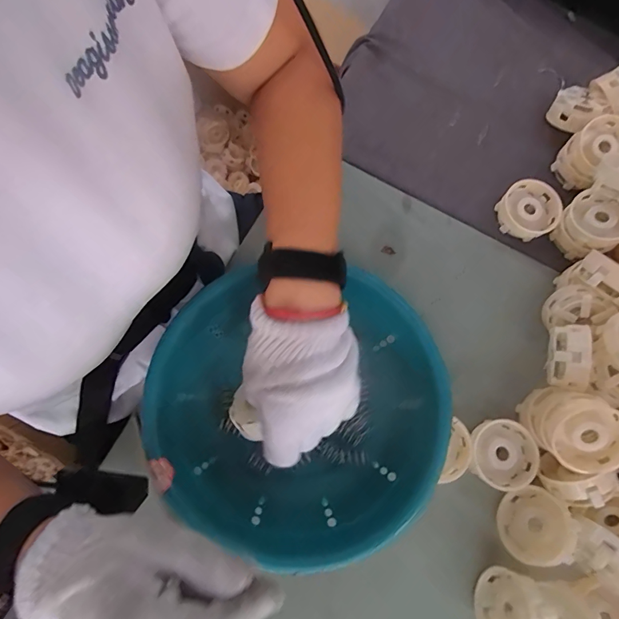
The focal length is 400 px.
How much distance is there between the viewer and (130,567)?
22.8 cm

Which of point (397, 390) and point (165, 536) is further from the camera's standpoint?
point (397, 390)

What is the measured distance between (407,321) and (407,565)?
0.888 ft

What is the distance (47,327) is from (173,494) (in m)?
0.178

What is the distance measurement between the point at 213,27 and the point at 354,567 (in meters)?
0.501

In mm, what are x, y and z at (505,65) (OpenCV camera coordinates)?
(267, -333, 541)

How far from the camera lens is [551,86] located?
540 millimetres

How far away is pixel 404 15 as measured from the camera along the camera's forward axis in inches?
21.52

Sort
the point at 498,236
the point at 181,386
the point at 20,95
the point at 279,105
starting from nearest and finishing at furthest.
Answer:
the point at 20,95
the point at 279,105
the point at 181,386
the point at 498,236

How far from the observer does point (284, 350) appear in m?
0.274

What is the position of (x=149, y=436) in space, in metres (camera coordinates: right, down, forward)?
(-0.137, 0.108, 0.339)

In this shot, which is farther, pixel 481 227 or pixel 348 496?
pixel 481 227

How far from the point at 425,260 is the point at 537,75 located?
1.043 feet

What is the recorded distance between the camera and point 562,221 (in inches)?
18.20

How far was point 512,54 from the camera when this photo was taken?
544 mm

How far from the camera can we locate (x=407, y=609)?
0.413 m

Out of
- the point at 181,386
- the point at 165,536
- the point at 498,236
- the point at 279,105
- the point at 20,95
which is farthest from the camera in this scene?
the point at 498,236

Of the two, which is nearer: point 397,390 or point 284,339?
point 284,339

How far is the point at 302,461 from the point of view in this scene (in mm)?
401

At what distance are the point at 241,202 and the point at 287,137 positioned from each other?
0.326 m

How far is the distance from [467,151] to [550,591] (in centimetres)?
49.1

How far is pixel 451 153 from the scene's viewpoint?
1.672 ft

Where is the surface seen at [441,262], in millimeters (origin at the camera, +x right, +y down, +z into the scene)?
(160, -56, 480)
